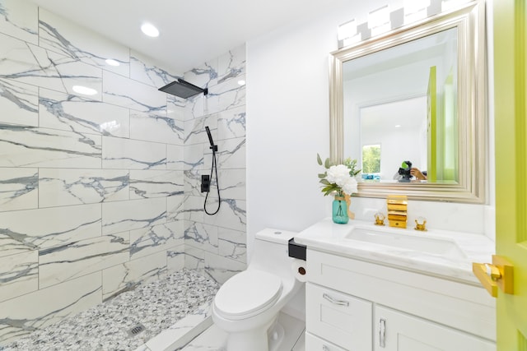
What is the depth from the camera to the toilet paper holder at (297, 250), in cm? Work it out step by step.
Edges: (293, 237), (293, 258)
Actual span parallel to the image plane ~ 11.5 cm
Span in pixels = 258 - 237 = 21 px
Focal length ~ 210 px
Depth = focal length * actual span / span in pixels = 210 * 11.5 / 21 = 115.0 cm
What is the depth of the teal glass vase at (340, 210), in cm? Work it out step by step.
Edges: (340, 196), (340, 224)
Actual span parallel to the image plane ~ 18.1 cm
Span in pixels = 224 - 196 = 28 px
Depth = focal length * actual span / span in pixels = 210 * 18.1 / 28 = 135.8 cm
